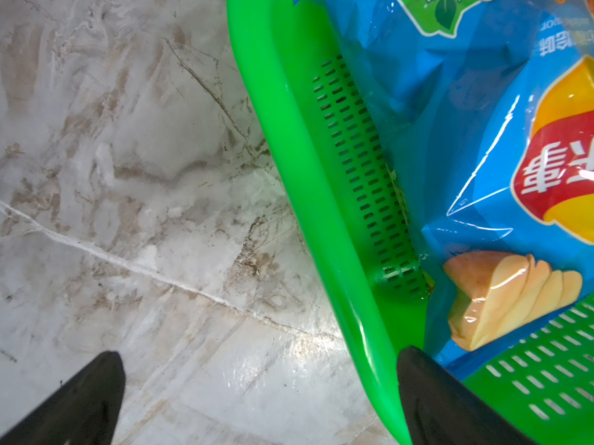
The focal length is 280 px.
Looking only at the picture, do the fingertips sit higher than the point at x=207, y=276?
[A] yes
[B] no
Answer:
B
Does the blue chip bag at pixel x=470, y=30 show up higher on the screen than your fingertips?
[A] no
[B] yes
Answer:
B
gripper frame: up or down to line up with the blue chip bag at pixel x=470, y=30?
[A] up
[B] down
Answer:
A
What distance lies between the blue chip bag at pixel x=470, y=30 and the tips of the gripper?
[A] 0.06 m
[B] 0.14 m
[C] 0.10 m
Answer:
B
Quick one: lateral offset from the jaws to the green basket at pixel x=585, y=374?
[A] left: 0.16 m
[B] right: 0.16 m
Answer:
B
